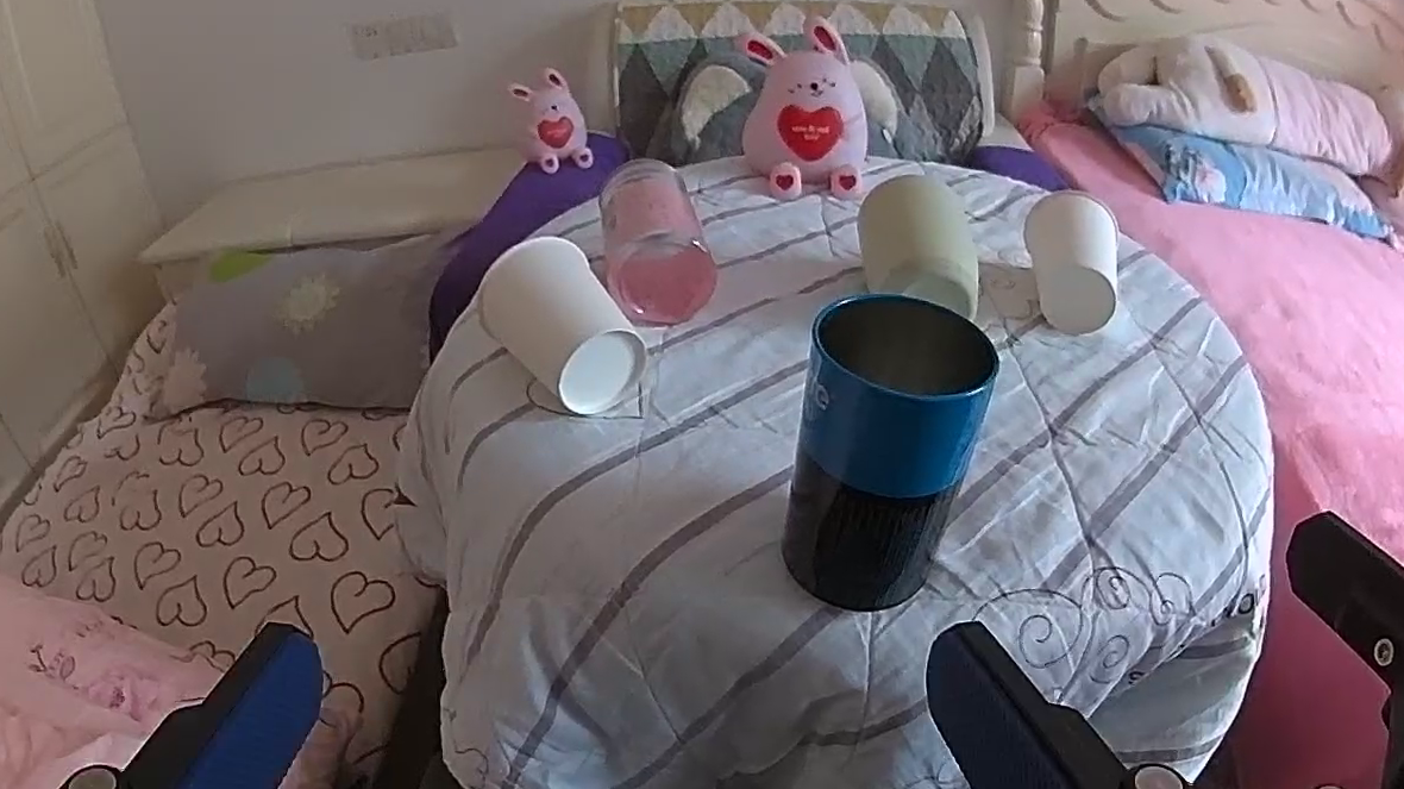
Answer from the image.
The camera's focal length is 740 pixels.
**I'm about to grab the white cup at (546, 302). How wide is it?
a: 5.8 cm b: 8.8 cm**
a: 5.8 cm

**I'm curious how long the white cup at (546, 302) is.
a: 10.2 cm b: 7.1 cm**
a: 10.2 cm

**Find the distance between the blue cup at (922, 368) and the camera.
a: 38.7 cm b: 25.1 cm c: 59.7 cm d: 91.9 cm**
b: 25.1 cm

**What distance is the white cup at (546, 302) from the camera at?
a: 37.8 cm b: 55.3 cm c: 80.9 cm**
a: 37.8 cm

